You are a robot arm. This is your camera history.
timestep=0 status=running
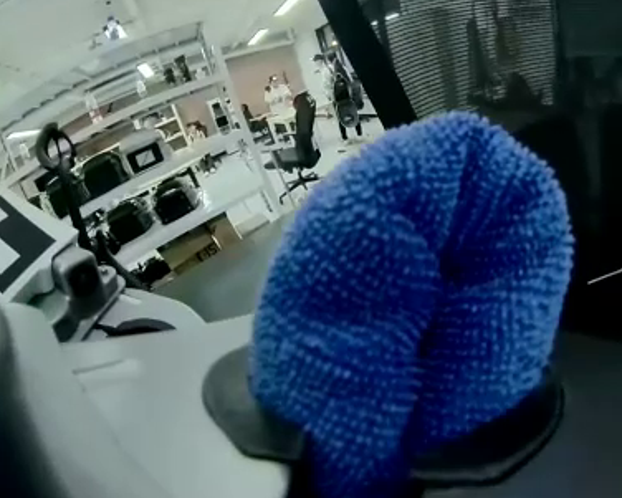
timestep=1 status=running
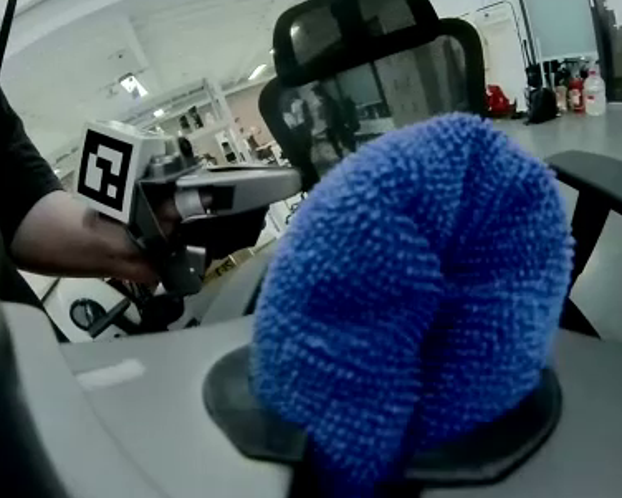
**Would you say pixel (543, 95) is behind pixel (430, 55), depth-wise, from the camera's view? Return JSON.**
{"answer": true}

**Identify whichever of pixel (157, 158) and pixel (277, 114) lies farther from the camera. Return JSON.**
{"answer": "pixel (277, 114)"}

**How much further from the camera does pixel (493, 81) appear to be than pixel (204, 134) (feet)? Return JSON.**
{"answer_ft": 0.9}

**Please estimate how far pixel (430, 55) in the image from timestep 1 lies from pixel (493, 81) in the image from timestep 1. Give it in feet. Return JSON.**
{"answer_ft": 10.6}

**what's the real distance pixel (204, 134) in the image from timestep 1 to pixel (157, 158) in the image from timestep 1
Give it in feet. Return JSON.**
{"answer_ft": 6.5}

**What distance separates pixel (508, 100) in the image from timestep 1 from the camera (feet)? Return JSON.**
{"answer_ft": 7.0}

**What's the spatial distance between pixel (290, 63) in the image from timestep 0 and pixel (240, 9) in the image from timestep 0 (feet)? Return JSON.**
{"answer_ft": 6.2}

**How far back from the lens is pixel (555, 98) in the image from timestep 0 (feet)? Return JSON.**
{"answer_ft": 0.5}

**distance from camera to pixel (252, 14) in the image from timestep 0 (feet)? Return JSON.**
{"answer_ft": 10.9}

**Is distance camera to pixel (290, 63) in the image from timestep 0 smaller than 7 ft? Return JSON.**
{"answer": false}

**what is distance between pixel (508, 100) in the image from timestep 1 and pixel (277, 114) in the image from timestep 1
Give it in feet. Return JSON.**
{"answer_ft": 11.1}

